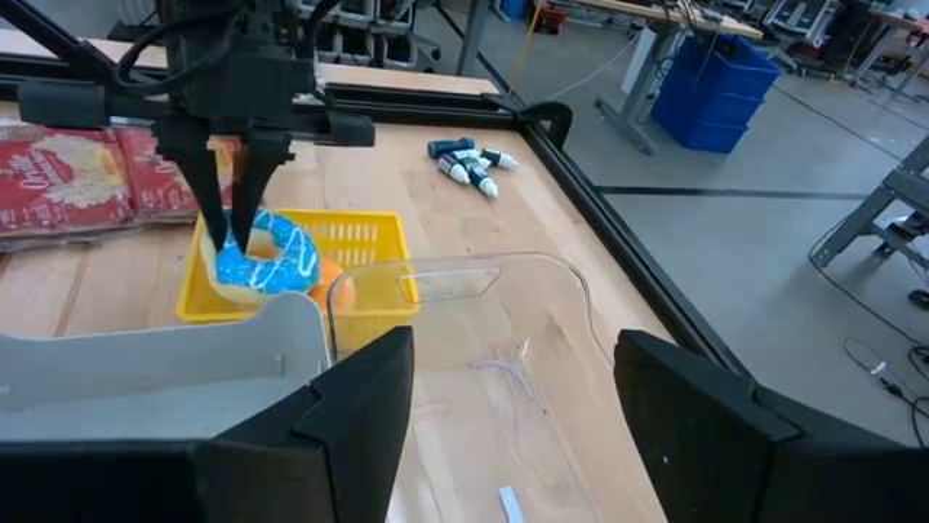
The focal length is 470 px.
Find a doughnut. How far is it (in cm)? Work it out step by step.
Pixel: (250, 278)
Opposite edges: (206, 270), (312, 243)
Size in pixels = sqrt((312 - 206)^2 + (270 - 243)^2) = 109 px
Real size ≈ 6.8 cm
Distance = focal length * real size / size in pixels = 470 * 6.8 / 109 = 29.3 cm
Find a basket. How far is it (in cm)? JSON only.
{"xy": [359, 238], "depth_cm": 39.1}
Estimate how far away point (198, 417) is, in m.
0.29
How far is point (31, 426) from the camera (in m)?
0.27
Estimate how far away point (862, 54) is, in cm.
479.6
